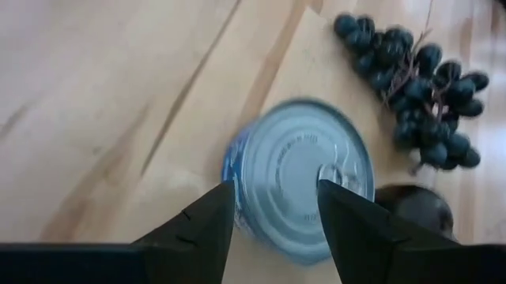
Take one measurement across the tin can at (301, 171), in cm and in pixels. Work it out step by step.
Physical size ~ 8.3 cm
Endpoints: (252, 236), (344, 116)
Size in the image = sqrt((344 - 252)**2 + (236 - 116)**2) = 151 px
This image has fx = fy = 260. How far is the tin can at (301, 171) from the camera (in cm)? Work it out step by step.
Distance = focal length * physical size / size in the image = 260 * 8.3 / 151 = 14.3 cm
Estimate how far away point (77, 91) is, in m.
0.119
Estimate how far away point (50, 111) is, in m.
0.113
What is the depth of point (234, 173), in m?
0.124
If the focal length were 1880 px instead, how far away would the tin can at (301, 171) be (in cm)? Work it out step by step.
Distance = focal length * physical size / size in the image = 1880 * 8.3 / 151 = 103.3 cm
